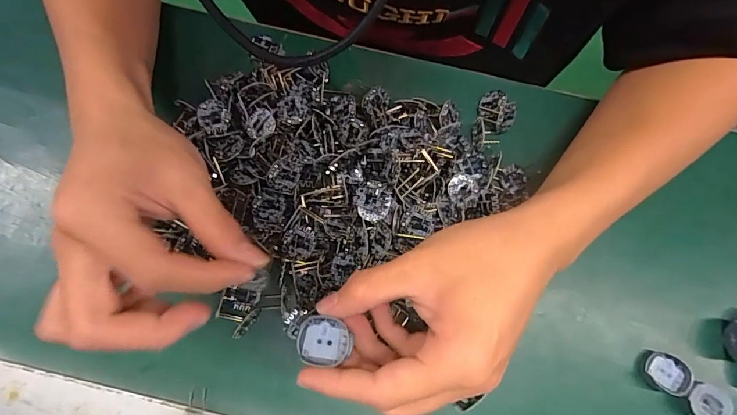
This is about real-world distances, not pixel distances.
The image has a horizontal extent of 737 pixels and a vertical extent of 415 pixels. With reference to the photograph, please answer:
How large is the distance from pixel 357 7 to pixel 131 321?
0.824 feet

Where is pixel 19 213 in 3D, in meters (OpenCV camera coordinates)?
(-0.258, 0.004, 0.307)

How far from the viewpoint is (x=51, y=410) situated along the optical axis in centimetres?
28.1

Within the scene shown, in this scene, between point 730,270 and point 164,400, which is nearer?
point 164,400

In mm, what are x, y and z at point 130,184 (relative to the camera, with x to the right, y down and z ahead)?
(-107, -10, 187)

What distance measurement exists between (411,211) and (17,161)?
0.30 meters

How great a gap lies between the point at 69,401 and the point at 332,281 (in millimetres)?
198

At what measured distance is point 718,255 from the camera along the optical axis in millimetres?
314

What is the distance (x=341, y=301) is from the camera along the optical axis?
21.1 cm

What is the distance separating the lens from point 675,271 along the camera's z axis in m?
0.31

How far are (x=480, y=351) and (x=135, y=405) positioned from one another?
0.794 feet

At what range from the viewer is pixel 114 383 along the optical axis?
284 mm

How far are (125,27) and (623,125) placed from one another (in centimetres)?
31.4

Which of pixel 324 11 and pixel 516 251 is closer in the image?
pixel 516 251

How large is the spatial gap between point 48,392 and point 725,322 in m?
0.48

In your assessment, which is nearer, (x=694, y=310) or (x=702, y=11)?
(x=702, y=11)

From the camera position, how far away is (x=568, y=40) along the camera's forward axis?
12.01 inches

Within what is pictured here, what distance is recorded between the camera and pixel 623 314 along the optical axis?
1.012 feet

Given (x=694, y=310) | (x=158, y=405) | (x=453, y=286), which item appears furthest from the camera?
(x=694, y=310)

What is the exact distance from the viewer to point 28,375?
11.26 inches

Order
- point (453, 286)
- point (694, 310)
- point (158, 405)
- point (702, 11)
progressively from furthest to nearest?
point (694, 310), point (158, 405), point (702, 11), point (453, 286)

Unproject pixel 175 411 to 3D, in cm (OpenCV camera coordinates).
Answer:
(-13.1, 13.8, 28.1)

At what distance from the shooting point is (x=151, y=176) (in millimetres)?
194
